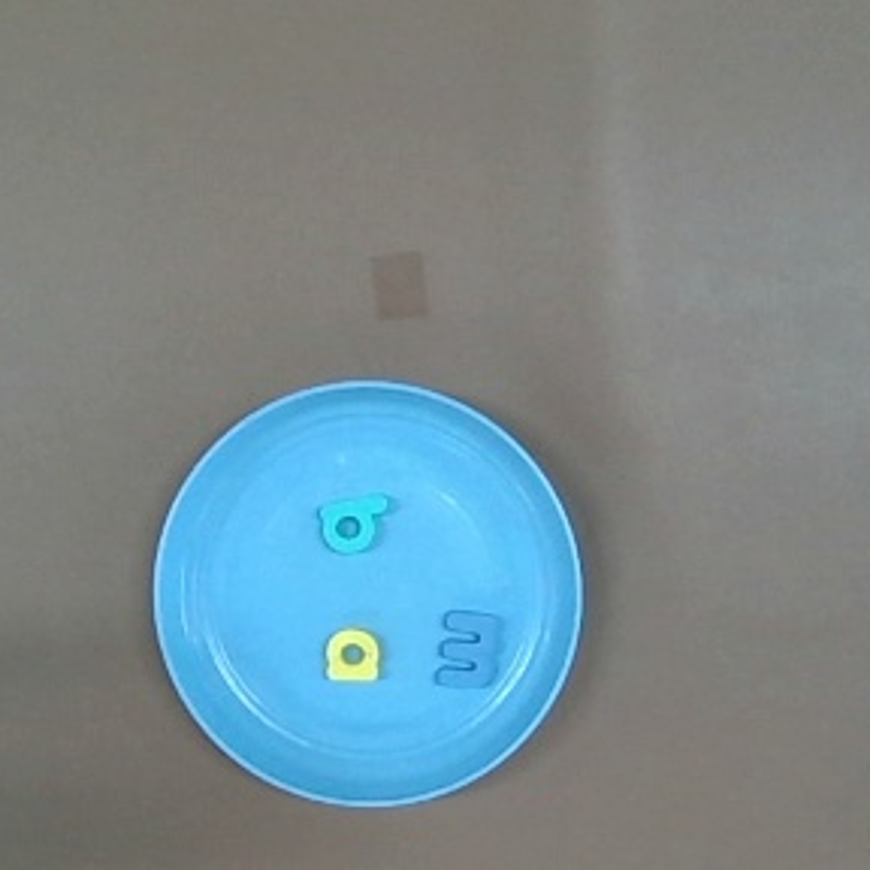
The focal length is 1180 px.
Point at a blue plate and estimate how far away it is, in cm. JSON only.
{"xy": [370, 572], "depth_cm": 55.9}
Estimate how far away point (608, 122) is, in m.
0.535
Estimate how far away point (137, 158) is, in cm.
54.1
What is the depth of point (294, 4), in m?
0.532
